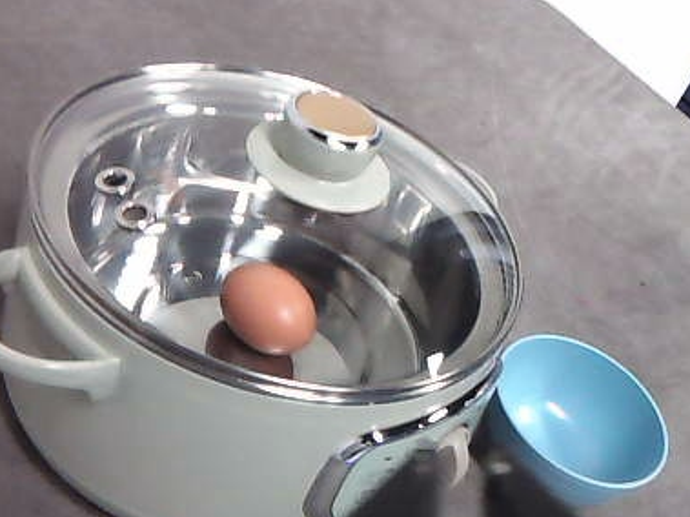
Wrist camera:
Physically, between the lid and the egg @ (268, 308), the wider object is the lid.
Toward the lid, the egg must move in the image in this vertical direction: up.
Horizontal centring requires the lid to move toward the right.
